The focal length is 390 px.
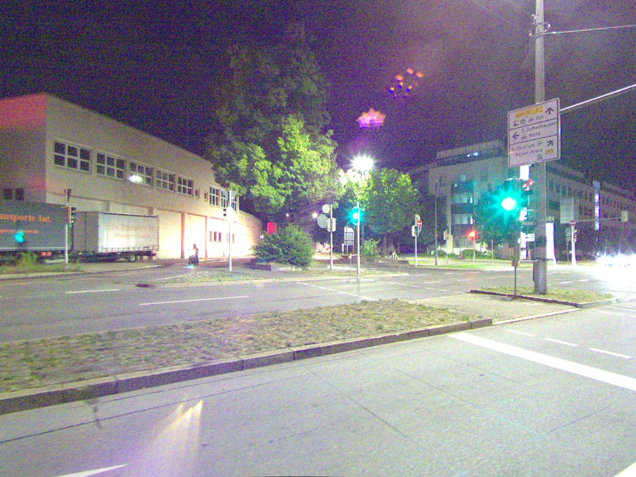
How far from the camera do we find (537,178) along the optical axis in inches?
3021

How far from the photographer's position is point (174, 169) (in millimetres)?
41067

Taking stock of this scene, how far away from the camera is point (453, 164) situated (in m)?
71.5

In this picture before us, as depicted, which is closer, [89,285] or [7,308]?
[7,308]

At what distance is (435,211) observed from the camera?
243ft

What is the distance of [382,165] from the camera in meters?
40.6

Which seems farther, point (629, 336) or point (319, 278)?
point (319, 278)

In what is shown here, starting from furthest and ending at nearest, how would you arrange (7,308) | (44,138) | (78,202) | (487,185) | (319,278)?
(487,185) → (78,202) → (44,138) → (319,278) → (7,308)

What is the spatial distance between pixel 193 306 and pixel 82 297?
128 inches

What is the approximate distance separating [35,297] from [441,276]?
16968 mm

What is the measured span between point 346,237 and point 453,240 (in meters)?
32.1

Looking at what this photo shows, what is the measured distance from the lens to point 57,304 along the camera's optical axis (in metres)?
8.49

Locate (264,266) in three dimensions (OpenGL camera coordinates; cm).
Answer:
(-320, -158, -2325)

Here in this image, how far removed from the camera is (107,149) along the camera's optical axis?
32.0 m

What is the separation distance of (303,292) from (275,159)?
496 inches

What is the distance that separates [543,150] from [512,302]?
490cm

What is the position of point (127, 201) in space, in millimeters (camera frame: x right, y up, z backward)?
(-17290, 3221, -34580)

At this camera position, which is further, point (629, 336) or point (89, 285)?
point (89, 285)

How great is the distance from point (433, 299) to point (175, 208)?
1437 inches

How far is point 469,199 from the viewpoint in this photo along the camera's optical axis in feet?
244

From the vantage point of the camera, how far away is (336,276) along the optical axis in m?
17.5

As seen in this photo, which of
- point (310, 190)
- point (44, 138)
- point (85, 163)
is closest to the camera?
point (310, 190)

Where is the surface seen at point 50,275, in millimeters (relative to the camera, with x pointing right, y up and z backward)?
(-11209, -1495, -15865)
